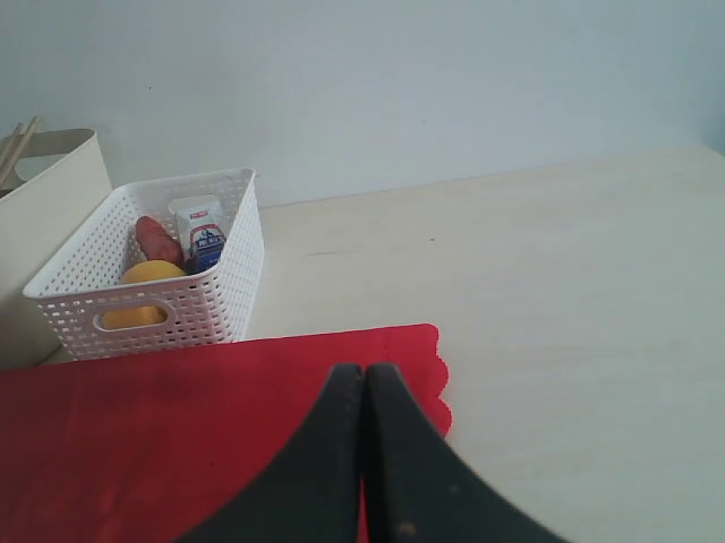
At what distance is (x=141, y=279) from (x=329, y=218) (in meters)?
0.23

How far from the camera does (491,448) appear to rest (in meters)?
0.34

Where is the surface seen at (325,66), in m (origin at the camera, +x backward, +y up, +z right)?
(-0.611, 0.201, -0.038)

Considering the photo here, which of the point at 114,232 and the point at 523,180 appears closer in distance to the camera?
the point at 114,232

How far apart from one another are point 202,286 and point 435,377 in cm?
17.6

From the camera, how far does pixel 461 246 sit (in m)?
0.55

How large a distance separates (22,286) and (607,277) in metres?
0.48

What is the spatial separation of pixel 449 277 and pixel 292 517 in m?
0.45

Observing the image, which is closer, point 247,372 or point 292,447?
point 292,447

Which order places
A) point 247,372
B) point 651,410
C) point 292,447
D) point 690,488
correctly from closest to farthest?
1. point 292,447
2. point 690,488
3. point 651,410
4. point 247,372

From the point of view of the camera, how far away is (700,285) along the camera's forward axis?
1.472 feet

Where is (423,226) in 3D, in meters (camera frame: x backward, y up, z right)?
(-0.595, 0.025, 0.067)

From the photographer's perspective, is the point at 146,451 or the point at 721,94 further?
the point at 721,94

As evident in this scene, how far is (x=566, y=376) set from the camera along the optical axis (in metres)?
0.38

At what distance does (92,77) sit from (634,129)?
0.62m

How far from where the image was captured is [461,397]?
1.231 feet

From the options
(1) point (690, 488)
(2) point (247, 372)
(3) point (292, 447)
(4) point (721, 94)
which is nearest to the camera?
(3) point (292, 447)

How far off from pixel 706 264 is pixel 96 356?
50.1 centimetres

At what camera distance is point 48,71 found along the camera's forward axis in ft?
2.01

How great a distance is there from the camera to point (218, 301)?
1.356 ft

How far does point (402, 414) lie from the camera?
9.3cm

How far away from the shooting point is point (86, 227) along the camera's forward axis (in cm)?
50.0

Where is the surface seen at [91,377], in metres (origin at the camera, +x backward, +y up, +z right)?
(-0.421, -0.095, -0.201)
